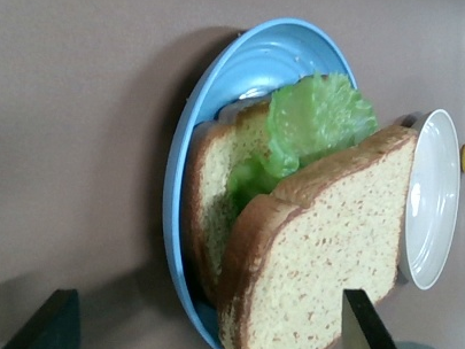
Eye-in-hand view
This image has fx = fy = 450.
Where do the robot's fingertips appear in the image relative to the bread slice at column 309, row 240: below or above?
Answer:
below
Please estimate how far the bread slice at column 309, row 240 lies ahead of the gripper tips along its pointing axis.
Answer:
3.6 centimeters
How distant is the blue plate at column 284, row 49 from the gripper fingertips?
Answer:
16.8 centimeters
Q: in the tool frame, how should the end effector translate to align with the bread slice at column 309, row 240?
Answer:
4.1 centimeters to the right, 1.0 centimeters up
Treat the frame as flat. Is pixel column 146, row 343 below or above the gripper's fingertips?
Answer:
below
